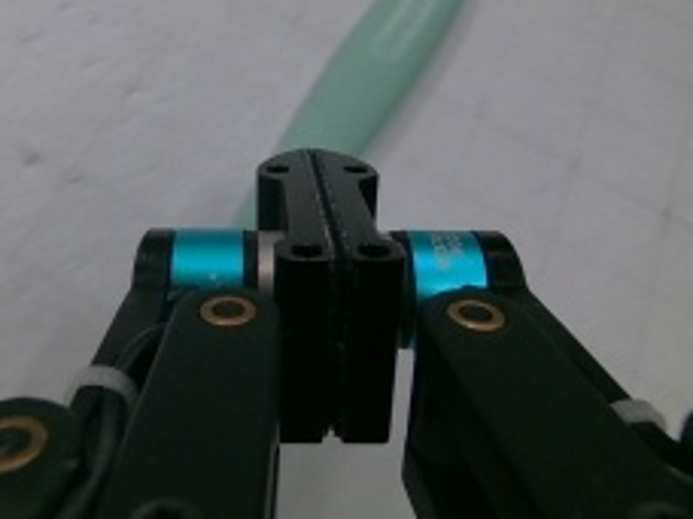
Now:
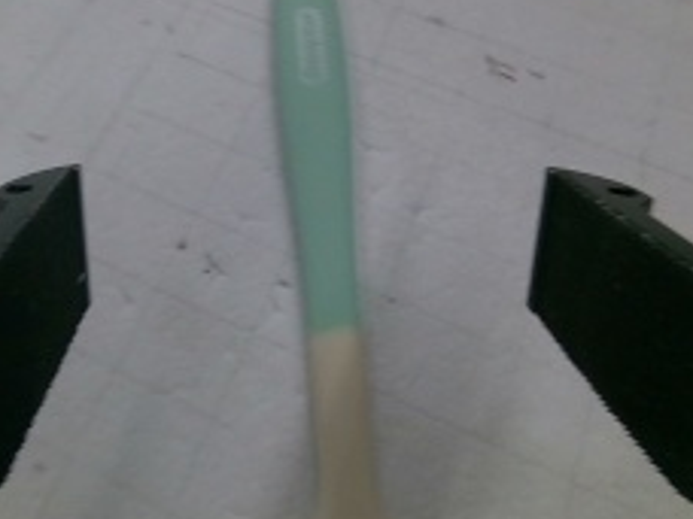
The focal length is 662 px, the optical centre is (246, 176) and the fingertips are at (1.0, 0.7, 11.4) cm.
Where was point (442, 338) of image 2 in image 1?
[123, 224]
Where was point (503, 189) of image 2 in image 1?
[231, 80]
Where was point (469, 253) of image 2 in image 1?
[177, 140]
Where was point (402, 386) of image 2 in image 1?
[66, 270]
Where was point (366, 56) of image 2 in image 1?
out of view
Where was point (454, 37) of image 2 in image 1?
out of view
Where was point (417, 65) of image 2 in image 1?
out of view
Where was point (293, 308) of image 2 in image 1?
out of view
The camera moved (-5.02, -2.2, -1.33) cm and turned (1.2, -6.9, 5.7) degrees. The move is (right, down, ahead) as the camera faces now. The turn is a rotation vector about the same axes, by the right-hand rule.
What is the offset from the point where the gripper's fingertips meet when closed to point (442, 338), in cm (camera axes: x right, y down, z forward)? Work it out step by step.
Match in image 1: (123, 224)
Lens distortion: small
With the camera's turn undone = (123, 224) rotated by (-1.2, 6.9, -5.7) degrees = (210, 245)
Parallax in x = 210 − 442 = -232 px
Pixels from centre = 210 − 246 = -36 px
Depth = (focal length × move right − pixels from centre × move ahead) / parallax = (662 × (-5.02) − (-36) × (-1.33)) / (-232) = (-3323.24 − 47.88) / (-232) = -3371.12 / (-232) = 14.5 cm
Right of the camera = (x − centre x) × depth / focal length = (442 − 246) × 14.5 / 662 = 4.3 cm
Down from the camera = (y − centre y) × depth / focal length = (338 − 176) × 14.5 / 662 = 3.5 cm
From the fingertips = (right, down, depth) − fingertips = (4.3, 3.5, 14.5) − (1.0, 0.7, 11.4) = (3.3, 2.8, 3.1) cm
Between the fingers? no
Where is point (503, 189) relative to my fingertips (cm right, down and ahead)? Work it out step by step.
Match in image 1: (231, 80)
Lens distortion: small
With the camera's turn undone = (231, 80) rotated by (-1.2, 6.9, -5.7) degrees = (302, 92)
Parallax in x = 302 − 503 = -201 px
Pixels from centre = 302 − 246 = 56 px
Depth = (focal length × move right − pixels from centre × move ahead) / parallax = (662 × (-5.02) − 56 × (-1.33)) / (-201) = (-3323.24 − (-74.48)) / (-201) = -3248.76 / (-201) = 16.2 cm
Right of the camera = (x − centre x) × depth / focal length = (503 − 246) × 16.2 / 662 = 6.3 cm
Down from the camera = (y − centre y) × depth / focal length = (189 − 176) × 16.2 / 662 = 0.3 cm
From the fingertips = (right, down, depth) − fingertips = (6.3, 0.3, 16.2) − (1.0, 0.7, 11.4) = (5.3, -0.4, 4.8) cm
Between the fingers? no
